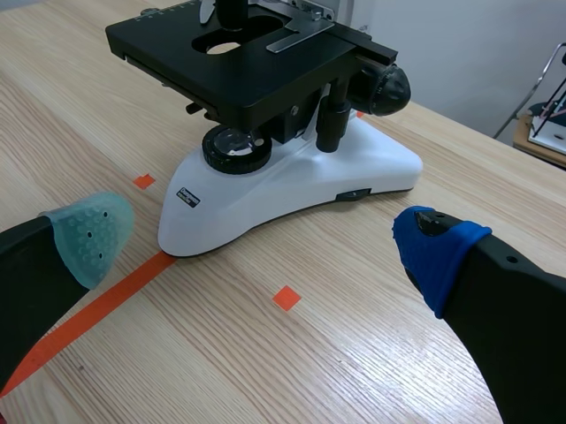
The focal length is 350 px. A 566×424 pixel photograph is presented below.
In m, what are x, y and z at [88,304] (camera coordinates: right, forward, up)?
(-0.176, 0.301, -0.083)

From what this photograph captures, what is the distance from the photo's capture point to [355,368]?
0.937 ft

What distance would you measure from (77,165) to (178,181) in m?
0.171

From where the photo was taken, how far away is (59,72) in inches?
20.86

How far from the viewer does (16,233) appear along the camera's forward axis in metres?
0.079

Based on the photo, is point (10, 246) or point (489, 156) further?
point (489, 156)

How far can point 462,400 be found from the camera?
27.5 centimetres

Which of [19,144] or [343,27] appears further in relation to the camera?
[19,144]

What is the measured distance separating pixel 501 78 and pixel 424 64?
0.883ft

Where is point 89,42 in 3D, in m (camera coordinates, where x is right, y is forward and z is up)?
(-0.347, 0.595, 0.292)

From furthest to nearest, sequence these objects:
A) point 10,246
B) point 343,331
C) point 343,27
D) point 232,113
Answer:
point 343,331, point 343,27, point 232,113, point 10,246

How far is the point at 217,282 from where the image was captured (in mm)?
326

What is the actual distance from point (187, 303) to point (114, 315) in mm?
62

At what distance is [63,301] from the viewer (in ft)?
0.298

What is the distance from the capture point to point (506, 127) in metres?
1.238

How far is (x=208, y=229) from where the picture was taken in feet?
1.027

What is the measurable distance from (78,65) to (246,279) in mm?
473

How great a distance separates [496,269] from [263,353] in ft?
0.804

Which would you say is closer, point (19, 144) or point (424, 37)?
point (19, 144)

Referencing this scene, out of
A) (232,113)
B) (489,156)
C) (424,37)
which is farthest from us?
(424,37)

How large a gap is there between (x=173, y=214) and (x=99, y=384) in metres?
0.146

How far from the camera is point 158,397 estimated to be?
0.853ft

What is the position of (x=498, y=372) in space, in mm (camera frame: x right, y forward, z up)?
(48, 78, -37)
